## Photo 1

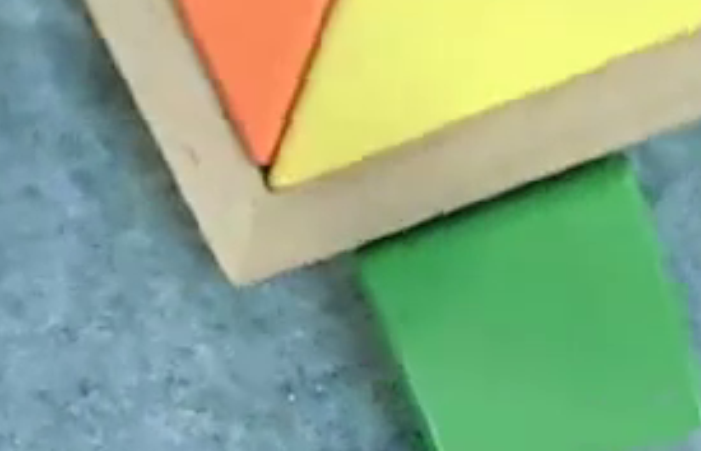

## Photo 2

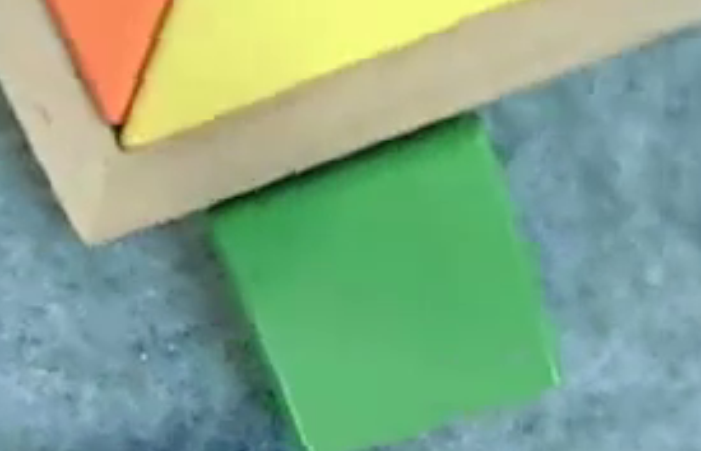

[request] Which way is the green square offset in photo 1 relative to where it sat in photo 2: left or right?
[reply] right
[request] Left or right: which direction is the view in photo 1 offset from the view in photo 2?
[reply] left
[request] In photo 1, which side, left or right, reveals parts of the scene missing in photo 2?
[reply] left
